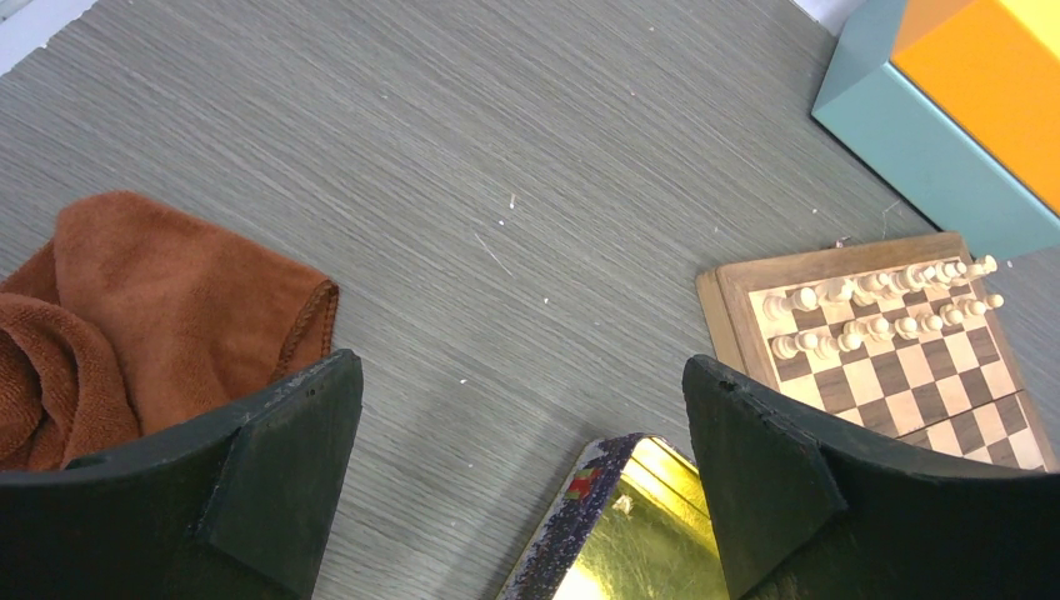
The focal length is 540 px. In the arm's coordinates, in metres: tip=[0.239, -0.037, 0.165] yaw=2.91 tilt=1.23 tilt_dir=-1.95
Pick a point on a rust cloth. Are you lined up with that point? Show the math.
Rust cloth: at (164, 315)
Going straight down, the gripper lands at: (413, 425)
Error right in the image: about -0.112 m
Error up in the image: about 0.034 m
Image right, in the arm's axes = (cos(yaw), sin(yaw)) = (cos(2.91), sin(2.91)) = (-0.973, 0.230)
Image up, in the arm's axes = (-sin(yaw), cos(yaw)) = (-0.230, -0.973)
Move = error right * image right + error up * image up = -0.112 * (-0.973, 0.230) + 0.034 * (-0.230, -0.973) = (0.101, -0.059) m
Target = tip + move = (0.239, -0.037) + (0.101, -0.059) = (0.340, -0.096) m
Distance to move = sqrt(0.101^2 + (-0.059)^2) = 0.117 m
Lined up (within 0.02 m)? 0.117 >= 0.02, so no
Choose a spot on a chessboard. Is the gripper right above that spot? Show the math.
Chessboard: at (929, 388)
Going straight down, the gripper lands at: (413, 425)
Error right in the image: about 0.378 m
Error up in the image: about 0.040 m
Image right, in the arm's axes = (cos(yaw), sin(yaw)) = (cos(2.91), sin(2.91)) = (-0.973, 0.230)
Image up, in the arm's axes = (-sin(yaw), cos(yaw)) = (-0.230, -0.973)
Move = error right * image right + error up * image up = 0.378 * (-0.973, 0.230) + 0.040 * (-0.230, -0.973) = (-0.377, 0.048) m
Target = tip + move = (0.239, -0.037) + (-0.377, 0.048) = (-0.138, 0.011) m
Distance to move = sqrt((-0.377)^2 + 0.048^2) = 0.380 m
Lined up (within 0.02 m)? 0.380 >= 0.02, so no
